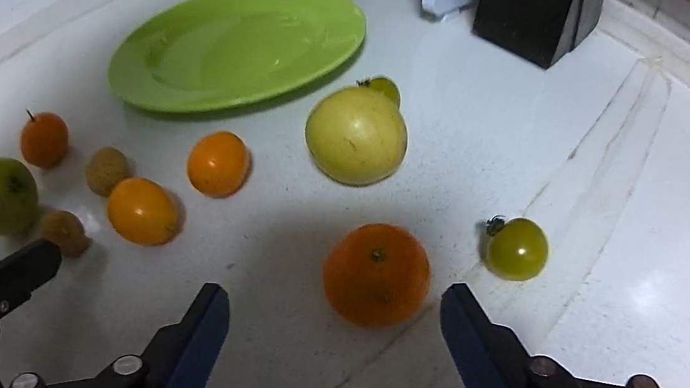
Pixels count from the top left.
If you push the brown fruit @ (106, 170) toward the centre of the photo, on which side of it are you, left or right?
left
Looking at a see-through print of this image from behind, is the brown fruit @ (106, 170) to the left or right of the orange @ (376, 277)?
right
